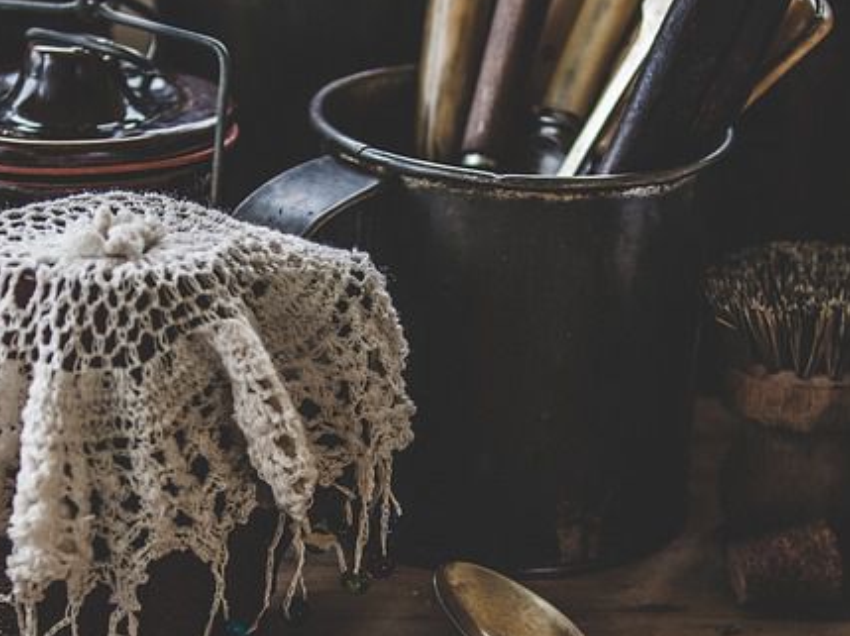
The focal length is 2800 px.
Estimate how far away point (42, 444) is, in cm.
59.5
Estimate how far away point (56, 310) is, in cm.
59.9
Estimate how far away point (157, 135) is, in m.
0.69
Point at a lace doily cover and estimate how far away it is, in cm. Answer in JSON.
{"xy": [129, 417], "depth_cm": 60.1}
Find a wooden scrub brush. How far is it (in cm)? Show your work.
Location: (809, 411)
Endpoints: (783, 611), (829, 244)
Size in the image = sqrt((829 - 783)^2 + (611 - 244)^2) = 370 px
Actual size: about 9.3 cm
Distance = focal length * actual size / size in the image = 2800 * 9.3 / 370 = 70.4 cm
